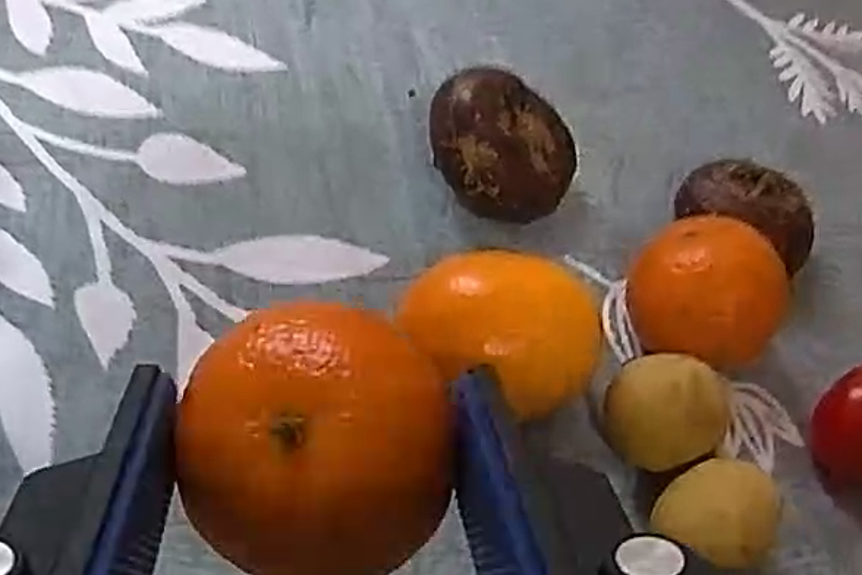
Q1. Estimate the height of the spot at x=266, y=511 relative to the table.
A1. Approx. 6.4 centimetres

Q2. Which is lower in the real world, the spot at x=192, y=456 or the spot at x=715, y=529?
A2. The spot at x=715, y=529

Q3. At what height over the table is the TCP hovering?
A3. Approx. 5.4 centimetres

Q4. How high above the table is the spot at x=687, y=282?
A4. Approx. 2.6 centimetres

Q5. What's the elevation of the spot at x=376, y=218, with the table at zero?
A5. Approx. 0.0 centimetres

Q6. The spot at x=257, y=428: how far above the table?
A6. Approx. 7.0 centimetres

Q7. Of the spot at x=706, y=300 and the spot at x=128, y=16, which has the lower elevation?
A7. The spot at x=128, y=16

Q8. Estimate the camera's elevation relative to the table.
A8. Approx. 17.0 centimetres

